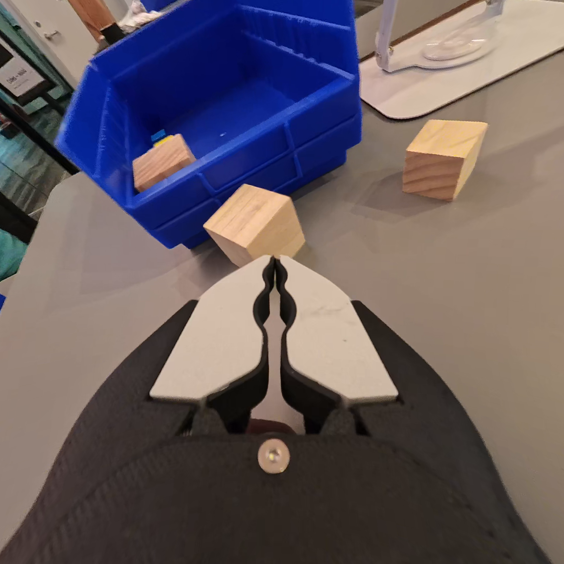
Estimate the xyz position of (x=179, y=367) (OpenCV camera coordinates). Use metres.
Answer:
(-0.028, 0.023, 0.070)

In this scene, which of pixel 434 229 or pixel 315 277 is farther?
pixel 434 229

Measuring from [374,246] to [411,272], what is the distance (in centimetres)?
3.4

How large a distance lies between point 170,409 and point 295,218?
0.164 metres

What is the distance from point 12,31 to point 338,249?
19.209 feet

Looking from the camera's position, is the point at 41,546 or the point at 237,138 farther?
the point at 237,138

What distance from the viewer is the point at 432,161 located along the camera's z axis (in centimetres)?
18.4

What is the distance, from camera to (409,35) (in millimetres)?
363

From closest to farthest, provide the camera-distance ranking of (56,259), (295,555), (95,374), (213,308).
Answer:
(295,555), (213,308), (95,374), (56,259)

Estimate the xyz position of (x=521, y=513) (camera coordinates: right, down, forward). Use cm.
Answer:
(10.0, 9.6, 11.1)

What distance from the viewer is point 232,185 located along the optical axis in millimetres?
210

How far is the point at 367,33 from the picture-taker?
0.413 metres

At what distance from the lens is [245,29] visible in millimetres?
342

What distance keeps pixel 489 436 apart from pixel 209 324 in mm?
143

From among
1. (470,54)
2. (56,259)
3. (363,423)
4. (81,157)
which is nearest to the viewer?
(363,423)

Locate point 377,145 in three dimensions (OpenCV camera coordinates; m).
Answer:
(0.097, -0.140, 0.261)

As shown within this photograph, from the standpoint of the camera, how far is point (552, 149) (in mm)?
197

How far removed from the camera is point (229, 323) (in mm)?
84

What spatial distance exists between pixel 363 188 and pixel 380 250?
7.3cm

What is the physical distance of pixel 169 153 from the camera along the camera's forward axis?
21.5 cm

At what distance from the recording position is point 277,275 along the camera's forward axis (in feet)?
0.394

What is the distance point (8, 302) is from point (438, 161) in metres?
0.497

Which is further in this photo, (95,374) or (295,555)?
(95,374)
